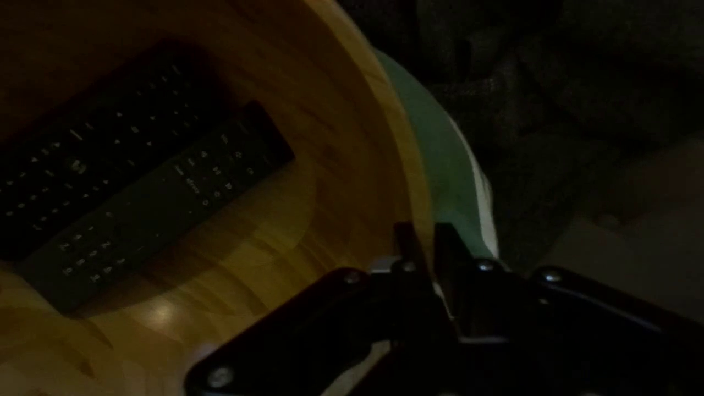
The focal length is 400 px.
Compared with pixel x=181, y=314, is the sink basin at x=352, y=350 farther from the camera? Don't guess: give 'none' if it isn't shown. none
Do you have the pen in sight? no
please estimate depth for pixel x=627, y=215
Report lengths in inches. 14 inches
Find the bowl wall and give the pixel. Don't guess: give 'none' if it isn't shown. x=341, y=182
